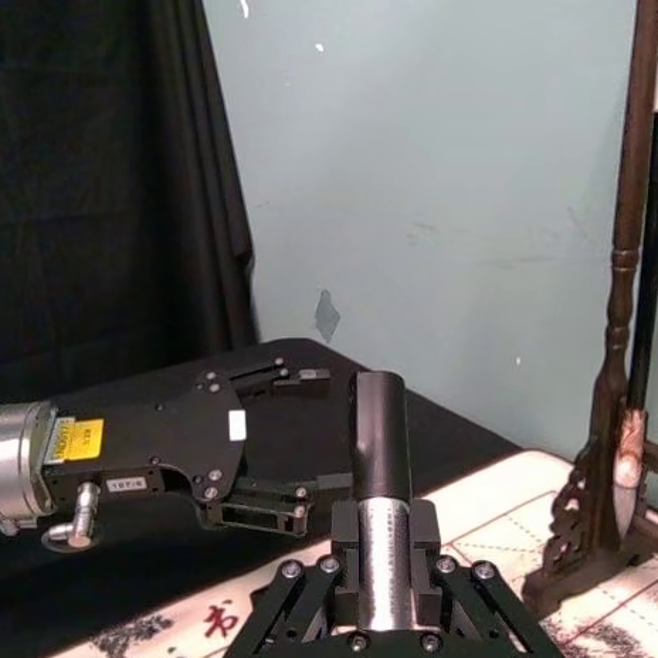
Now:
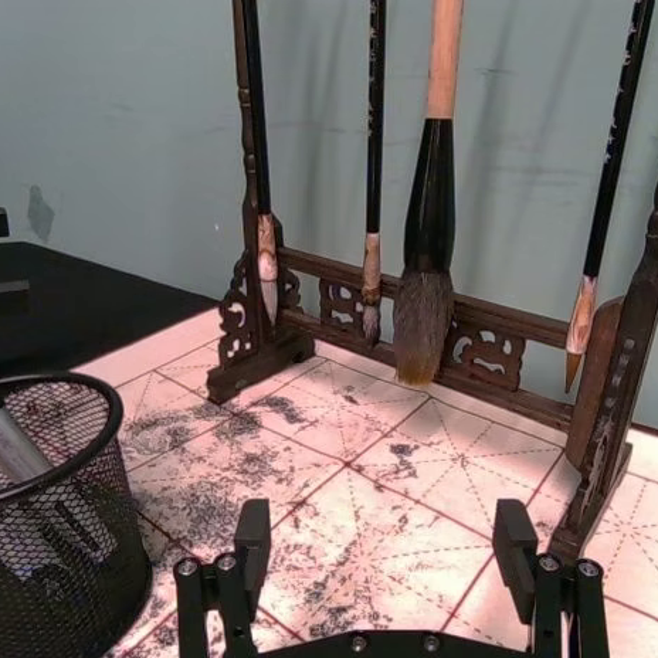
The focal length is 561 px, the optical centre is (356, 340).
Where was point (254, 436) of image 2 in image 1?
out of view
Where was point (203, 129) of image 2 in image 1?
[517, 256]
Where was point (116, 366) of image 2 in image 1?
hidden
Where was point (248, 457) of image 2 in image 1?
out of view
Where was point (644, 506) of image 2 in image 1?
out of view
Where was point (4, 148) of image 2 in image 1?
[304, 253]
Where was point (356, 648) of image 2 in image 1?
on the gripper
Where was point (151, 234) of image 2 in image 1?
[438, 355]
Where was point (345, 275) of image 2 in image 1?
out of view
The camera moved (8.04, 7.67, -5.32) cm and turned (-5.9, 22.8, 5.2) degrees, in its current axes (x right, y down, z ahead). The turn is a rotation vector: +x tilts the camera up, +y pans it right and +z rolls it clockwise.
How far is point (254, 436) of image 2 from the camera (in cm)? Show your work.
In image 1: out of view, so can't triangulate
Depth ≈ 37.1 cm
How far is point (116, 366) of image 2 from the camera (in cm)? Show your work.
In image 1: hidden, so can't triangulate
Depth ≈ 45.5 cm
